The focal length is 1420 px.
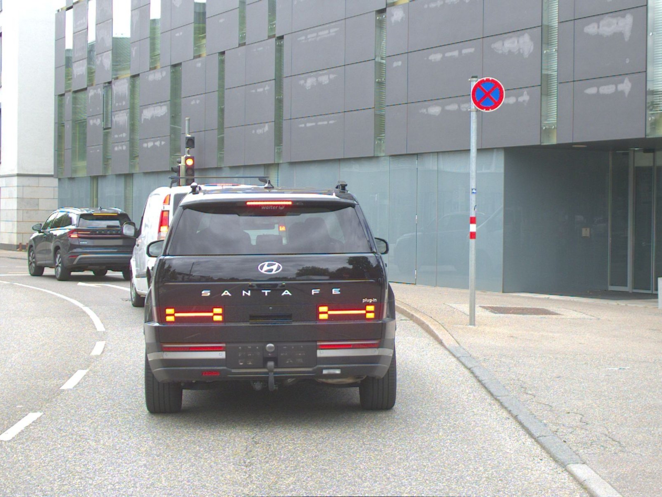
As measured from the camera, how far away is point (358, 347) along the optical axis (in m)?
9.76

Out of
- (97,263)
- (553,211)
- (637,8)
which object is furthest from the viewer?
(97,263)

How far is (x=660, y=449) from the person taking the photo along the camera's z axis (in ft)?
29.6

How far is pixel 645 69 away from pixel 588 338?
800 cm

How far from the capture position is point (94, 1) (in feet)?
172

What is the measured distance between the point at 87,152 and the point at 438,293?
31036 mm

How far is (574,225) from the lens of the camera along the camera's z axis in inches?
1086

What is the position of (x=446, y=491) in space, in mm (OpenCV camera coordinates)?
(643, 1342, 7869)

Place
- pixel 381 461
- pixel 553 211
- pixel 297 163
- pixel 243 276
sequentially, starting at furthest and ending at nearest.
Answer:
pixel 297 163 → pixel 553 211 → pixel 243 276 → pixel 381 461

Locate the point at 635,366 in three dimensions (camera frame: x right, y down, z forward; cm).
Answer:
(296, 114, 1372)

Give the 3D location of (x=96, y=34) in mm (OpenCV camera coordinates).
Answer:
(-8624, -7828, 52278)

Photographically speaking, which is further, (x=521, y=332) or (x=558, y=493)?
(x=521, y=332)

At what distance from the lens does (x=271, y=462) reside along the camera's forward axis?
29.0 feet

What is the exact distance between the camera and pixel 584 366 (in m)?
13.7

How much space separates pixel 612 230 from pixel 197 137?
645 inches

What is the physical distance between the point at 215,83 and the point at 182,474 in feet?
109

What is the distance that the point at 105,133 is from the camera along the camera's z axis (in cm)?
5119

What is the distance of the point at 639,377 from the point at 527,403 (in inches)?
76.6

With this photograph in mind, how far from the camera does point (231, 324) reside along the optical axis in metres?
9.86

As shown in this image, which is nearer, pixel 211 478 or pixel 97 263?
pixel 211 478

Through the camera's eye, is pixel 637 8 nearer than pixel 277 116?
Yes

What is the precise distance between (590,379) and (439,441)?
336 cm

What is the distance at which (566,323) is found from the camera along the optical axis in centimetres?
1841
